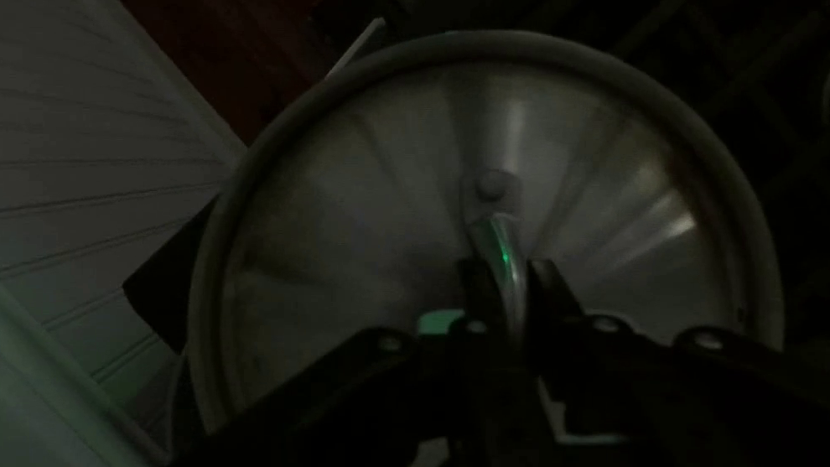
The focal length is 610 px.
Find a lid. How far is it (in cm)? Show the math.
Location: (358, 187)
Edge pixels: (200, 250), (741, 171)
Apparent size = √((741 − 200)² + (250 − 171)²) = 547 px
Physical size ≈ 16.8 cm
Distance from the camera = focal length × physical size ÷ apparent size = 610 × 16.8 ÷ 547 = 18.7 cm
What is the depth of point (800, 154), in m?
0.299
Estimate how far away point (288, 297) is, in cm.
19.4
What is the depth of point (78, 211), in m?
0.522
